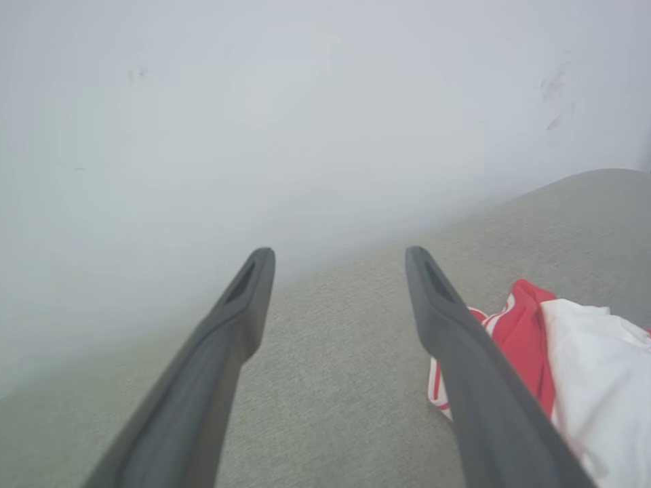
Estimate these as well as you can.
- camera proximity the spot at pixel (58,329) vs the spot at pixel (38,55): the spot at pixel (38,55)
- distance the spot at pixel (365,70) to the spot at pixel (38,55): 40.4 cm
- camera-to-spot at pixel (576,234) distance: 41.7 cm
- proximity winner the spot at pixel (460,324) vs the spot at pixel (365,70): the spot at pixel (460,324)
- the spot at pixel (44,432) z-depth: 30.1 cm
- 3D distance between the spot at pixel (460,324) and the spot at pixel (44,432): 39.0 cm
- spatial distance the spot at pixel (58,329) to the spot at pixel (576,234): 77.1 cm
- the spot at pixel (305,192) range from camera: 55.2 cm
